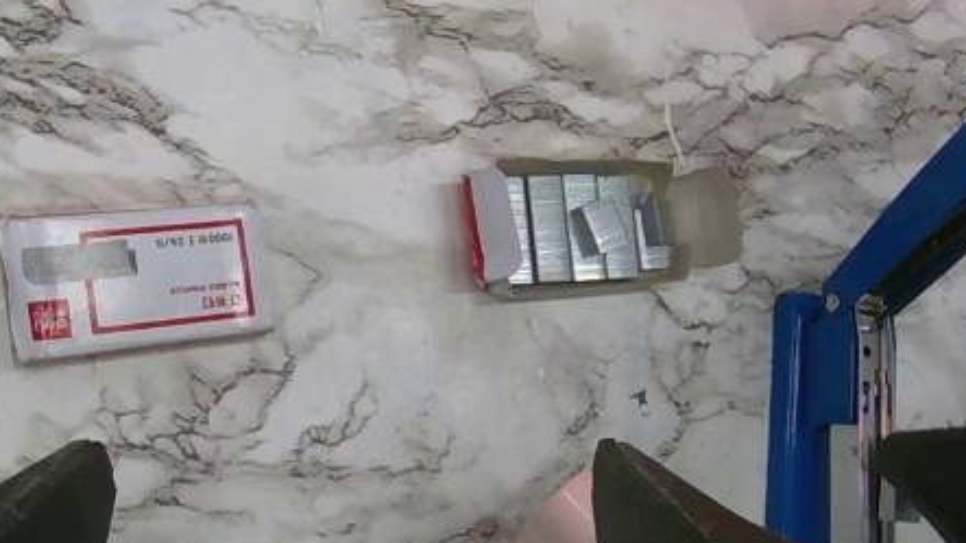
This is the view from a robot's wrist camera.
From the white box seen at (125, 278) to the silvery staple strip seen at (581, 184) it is 149 mm.
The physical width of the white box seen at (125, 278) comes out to 35 mm.
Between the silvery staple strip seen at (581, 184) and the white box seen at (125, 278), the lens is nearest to the white box.
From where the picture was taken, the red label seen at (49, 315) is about 240 mm away.
